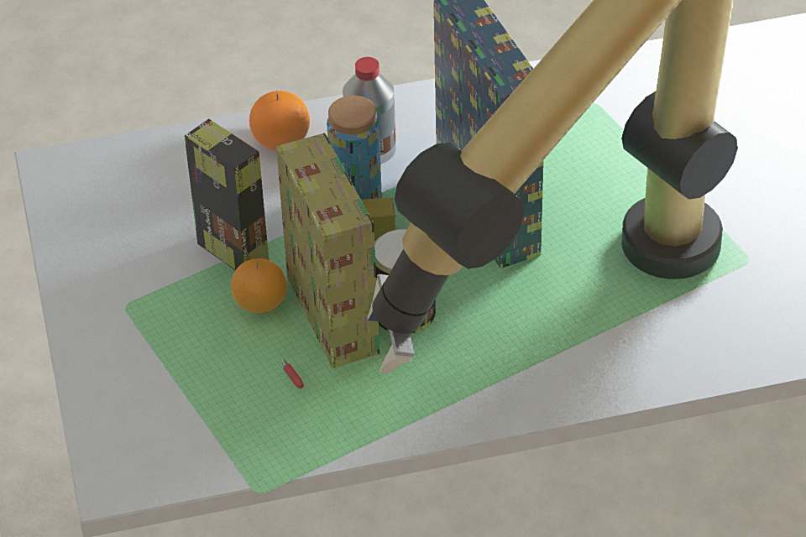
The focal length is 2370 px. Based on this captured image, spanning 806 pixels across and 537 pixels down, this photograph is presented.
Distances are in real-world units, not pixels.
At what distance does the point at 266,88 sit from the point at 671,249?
1.485 metres

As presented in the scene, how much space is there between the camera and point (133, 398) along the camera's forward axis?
2.745 metres

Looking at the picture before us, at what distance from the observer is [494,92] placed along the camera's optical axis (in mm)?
2690

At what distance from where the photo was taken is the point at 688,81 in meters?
2.664

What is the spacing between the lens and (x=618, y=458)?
3.587 metres

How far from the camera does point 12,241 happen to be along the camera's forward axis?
155.00 inches

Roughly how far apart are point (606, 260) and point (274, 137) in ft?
1.476

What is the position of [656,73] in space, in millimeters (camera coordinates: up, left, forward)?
(256, -332, 3113)

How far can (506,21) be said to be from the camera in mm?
4295

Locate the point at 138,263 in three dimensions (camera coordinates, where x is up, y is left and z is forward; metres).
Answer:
(0.006, 0.322, 2.895)

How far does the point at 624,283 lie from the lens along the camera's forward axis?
2.853 meters

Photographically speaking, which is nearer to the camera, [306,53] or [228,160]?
[228,160]

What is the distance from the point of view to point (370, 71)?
2.916m

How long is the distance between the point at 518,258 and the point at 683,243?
0.200 metres

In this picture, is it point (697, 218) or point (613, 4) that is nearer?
point (613, 4)

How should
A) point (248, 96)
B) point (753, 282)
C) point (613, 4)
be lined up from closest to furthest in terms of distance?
1. point (613, 4)
2. point (753, 282)
3. point (248, 96)

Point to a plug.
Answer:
[292, 374]

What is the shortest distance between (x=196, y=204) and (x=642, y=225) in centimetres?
53.9
